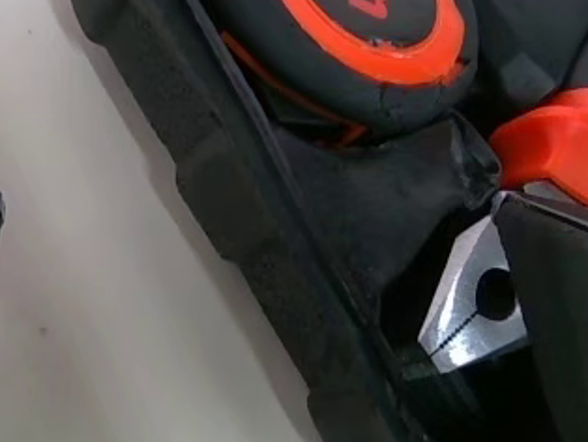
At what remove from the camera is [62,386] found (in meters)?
0.11

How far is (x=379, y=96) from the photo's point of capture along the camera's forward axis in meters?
0.13

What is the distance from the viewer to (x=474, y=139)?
0.14m

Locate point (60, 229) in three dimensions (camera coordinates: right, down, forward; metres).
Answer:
(-0.037, 0.001, 0.116)

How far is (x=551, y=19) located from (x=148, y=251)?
99 millimetres

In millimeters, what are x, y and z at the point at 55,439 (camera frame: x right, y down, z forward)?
(-34, 32, 106)

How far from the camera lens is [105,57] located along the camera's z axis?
129 millimetres

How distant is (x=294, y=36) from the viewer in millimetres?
121

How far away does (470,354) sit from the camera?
0.400ft

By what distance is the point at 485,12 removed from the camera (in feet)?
0.51

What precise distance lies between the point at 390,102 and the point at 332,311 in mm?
39

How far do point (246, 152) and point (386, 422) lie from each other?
0.04m

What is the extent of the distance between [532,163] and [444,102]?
25 mm

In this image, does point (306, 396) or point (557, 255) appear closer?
point (557, 255)

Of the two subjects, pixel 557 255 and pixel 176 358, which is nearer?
pixel 557 255

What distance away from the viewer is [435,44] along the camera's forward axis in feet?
0.45

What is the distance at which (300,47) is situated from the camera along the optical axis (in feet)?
0.40

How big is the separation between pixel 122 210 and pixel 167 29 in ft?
0.10

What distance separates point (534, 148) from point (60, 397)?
0.10 m

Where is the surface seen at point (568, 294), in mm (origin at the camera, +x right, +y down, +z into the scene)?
(31, 8, 90)
